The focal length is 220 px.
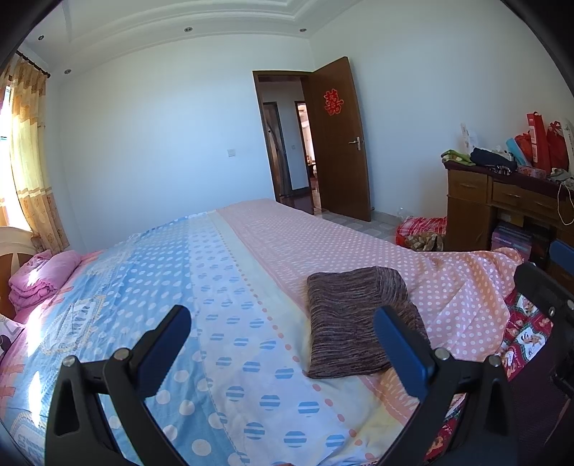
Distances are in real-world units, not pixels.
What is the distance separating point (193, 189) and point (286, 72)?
6.270 feet

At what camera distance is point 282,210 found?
123.8cm

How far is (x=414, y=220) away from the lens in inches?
68.11

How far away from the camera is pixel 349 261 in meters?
0.606

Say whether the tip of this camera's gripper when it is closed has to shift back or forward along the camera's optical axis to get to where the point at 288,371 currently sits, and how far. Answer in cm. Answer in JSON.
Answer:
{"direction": "forward", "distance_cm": 17.9}

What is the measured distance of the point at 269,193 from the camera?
261.9 cm

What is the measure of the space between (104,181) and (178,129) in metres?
1.007

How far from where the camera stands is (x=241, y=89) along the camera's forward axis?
6.833 ft

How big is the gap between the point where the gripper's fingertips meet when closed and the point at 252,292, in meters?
0.426

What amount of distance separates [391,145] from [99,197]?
124.04 inches

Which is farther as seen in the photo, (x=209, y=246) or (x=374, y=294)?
(x=209, y=246)

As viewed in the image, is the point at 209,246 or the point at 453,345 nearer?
the point at 453,345

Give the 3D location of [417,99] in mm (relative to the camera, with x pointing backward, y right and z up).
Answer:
(-1341, 1195, 1282)

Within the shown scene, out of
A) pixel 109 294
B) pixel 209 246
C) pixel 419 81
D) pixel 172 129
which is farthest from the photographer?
pixel 172 129

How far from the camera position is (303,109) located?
401.5 cm

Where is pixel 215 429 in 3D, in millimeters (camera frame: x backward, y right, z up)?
(-221, -93, -262)

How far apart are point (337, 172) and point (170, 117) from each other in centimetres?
211.6

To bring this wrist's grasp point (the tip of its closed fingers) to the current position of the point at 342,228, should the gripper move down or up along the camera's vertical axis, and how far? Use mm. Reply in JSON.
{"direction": "up", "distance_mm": 101}

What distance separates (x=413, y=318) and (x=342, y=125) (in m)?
2.519

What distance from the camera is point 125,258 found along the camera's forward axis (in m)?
0.934

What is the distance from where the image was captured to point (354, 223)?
2502mm

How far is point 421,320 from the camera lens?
0.306 meters

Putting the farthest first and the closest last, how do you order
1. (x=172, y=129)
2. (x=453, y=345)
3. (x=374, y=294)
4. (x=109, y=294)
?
(x=172, y=129), (x=109, y=294), (x=374, y=294), (x=453, y=345)

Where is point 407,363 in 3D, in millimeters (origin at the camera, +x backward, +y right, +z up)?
(-70, 52, -49)

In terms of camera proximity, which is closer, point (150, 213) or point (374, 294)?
point (374, 294)

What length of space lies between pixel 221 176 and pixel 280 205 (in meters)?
1.299

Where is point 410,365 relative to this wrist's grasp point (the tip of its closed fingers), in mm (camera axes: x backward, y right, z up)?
(62, 52, -14)
